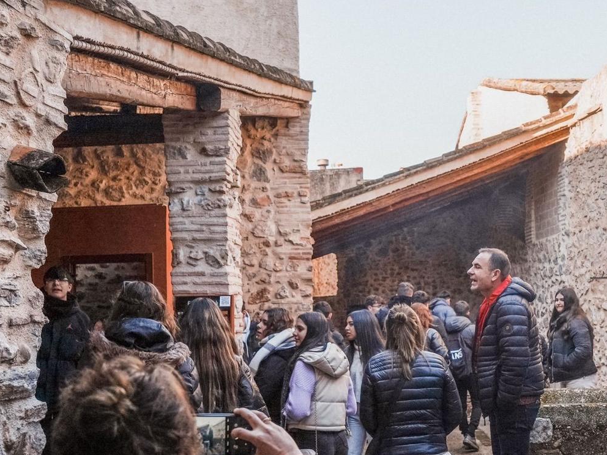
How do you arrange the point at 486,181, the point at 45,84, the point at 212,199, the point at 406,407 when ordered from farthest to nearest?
1. the point at 486,181
2. the point at 212,199
3. the point at 45,84
4. the point at 406,407

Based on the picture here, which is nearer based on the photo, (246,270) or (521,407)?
(521,407)

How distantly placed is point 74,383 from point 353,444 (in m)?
3.71

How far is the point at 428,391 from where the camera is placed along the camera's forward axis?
10.7 feet

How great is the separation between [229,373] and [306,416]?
32.5 inches

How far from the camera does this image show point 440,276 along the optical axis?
1357 cm

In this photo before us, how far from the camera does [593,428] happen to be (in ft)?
11.9

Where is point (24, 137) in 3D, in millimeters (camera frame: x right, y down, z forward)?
(-1249, -398, 3636)

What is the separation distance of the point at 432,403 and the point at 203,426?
1.88 metres

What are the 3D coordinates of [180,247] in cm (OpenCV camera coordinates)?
(-91, 16, 585)

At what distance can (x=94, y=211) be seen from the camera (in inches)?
286

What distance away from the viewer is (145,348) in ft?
9.35

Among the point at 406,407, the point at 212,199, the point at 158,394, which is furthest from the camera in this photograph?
the point at 212,199

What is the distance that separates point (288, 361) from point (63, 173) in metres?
1.51

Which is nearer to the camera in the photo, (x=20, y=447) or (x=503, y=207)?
(x=20, y=447)

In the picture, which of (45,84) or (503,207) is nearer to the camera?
(45,84)

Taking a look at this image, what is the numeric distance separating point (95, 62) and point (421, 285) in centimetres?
976

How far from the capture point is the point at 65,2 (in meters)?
4.00

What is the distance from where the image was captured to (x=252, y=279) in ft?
22.5

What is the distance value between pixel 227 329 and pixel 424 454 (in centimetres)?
99

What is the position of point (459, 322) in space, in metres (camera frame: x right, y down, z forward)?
(1.38, 0.84, 6.71)

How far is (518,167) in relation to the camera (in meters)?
12.5

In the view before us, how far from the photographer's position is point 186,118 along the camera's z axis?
236 inches
